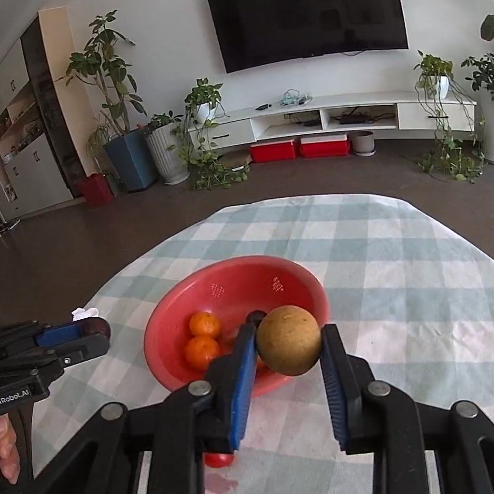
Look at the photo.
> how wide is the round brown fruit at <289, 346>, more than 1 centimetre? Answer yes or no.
Yes.
